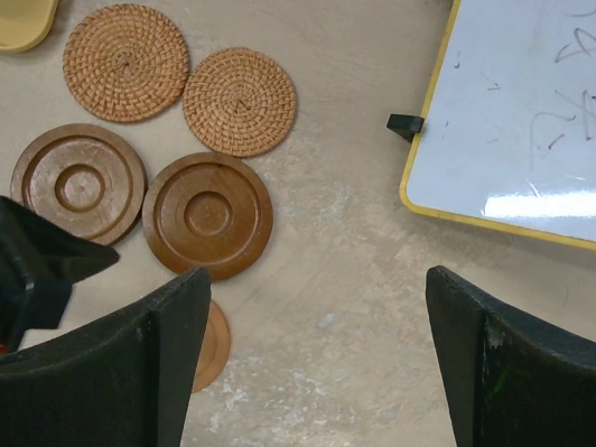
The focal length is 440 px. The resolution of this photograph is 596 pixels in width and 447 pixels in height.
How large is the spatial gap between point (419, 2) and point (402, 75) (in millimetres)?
74

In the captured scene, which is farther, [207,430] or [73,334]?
[207,430]

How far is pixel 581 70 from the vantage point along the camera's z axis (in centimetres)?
31.2

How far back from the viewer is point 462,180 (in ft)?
1.118

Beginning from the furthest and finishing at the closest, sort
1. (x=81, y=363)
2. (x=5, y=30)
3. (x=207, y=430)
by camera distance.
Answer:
(x=5, y=30) → (x=207, y=430) → (x=81, y=363)

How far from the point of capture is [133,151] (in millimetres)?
381

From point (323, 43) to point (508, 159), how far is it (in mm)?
195

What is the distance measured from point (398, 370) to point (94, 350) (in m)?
0.338

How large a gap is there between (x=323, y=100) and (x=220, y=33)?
4.39 inches

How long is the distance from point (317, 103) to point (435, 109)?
0.103 metres

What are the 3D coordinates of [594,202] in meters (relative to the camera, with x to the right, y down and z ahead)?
(0.204, -0.015, 0.289)

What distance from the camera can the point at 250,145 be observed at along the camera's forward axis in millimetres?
388

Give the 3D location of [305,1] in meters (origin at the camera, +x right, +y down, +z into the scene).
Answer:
(0.007, -0.205, 0.406)

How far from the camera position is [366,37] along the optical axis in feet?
1.324

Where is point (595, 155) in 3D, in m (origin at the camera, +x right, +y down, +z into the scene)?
(0.209, -0.048, 0.295)

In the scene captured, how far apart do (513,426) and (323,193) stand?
316mm

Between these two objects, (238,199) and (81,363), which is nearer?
(81,363)

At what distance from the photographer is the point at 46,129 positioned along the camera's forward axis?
39.1 cm

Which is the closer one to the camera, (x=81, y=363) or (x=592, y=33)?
(x=81, y=363)

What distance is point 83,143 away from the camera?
382mm

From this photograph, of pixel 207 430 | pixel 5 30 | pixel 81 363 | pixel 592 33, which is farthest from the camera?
pixel 5 30

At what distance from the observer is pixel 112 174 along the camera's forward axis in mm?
380

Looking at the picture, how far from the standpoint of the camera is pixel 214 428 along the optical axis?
0.371 meters
